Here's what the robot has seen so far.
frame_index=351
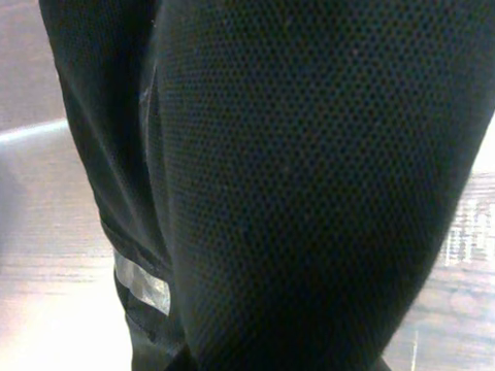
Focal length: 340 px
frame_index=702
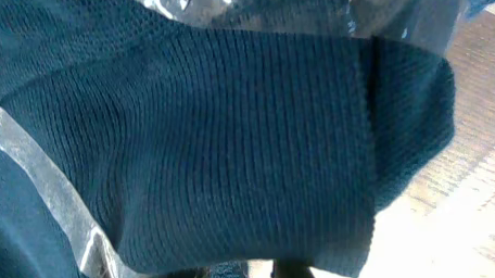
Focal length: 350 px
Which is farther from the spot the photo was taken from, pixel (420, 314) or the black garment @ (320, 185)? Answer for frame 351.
Pixel (420, 314) is deeper.
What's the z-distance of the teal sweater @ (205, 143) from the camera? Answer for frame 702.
It's about 7.2 centimeters away.
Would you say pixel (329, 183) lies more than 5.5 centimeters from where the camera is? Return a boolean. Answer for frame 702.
True
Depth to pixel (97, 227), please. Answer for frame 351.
Its depth is about 19.6 centimeters.
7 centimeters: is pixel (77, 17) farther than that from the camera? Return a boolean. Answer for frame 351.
True
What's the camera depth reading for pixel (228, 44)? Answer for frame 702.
About 7.4 centimeters from the camera.
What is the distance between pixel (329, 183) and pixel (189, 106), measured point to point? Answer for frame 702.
approx 3.3 centimeters
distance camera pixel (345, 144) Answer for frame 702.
Around 7.2 centimeters.
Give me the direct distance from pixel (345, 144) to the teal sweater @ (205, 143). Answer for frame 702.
I'd say 2.8 centimeters.
